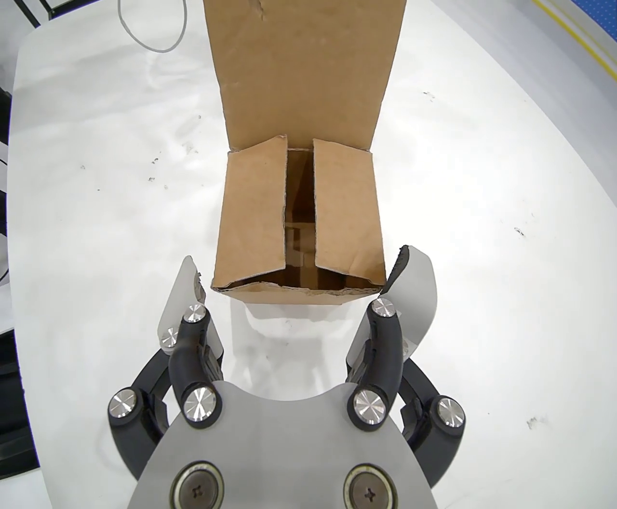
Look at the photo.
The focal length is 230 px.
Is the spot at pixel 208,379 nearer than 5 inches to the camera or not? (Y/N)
Y.
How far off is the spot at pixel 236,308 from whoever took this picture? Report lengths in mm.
189
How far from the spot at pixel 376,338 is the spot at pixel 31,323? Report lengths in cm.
27.0
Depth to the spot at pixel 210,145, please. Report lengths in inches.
9.1
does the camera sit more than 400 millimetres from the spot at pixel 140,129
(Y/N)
N.
